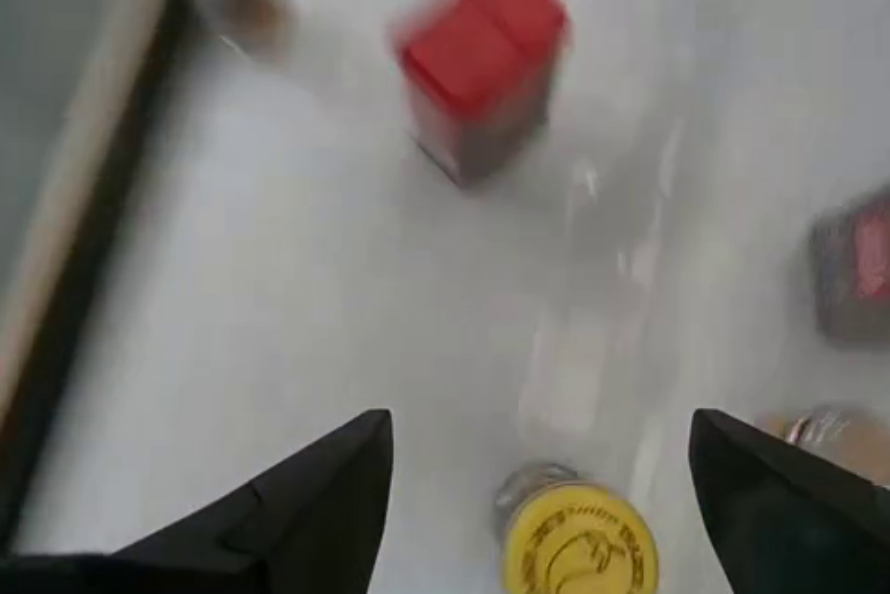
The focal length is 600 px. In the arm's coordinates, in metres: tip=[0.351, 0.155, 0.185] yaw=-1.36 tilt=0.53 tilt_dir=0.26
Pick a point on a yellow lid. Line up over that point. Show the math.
Yellow lid: pixel (581, 548)
Where the gripper would land: (525, 442)
Gap right in the picture: about 0.015 m
Gap up in the picture: about -0.032 m
Picture right, in the arm's axes = (cos(yaw), sin(yaw)) = (cos(-1.36), sin(-1.36)) = (0.209, -0.978)
Picture up, in the arm's axes = (-sin(yaw), cos(yaw)) = (0.978, 0.209)
Move = gap right * picture right + gap up * picture up = 0.015 * (0.209, -0.978) + (-0.032) * (0.978, 0.209) = (-0.028, -0.021) m
Target = tip + move = (0.351, 0.155) + (-0.028, -0.021) = (0.323, 0.134) m
Length of the move = sqrt((-0.028)^2 + (-0.021)^2) = 0.035 m
Lined up before the move (within 0.02 m)? 0.035 >= 0.02, so no
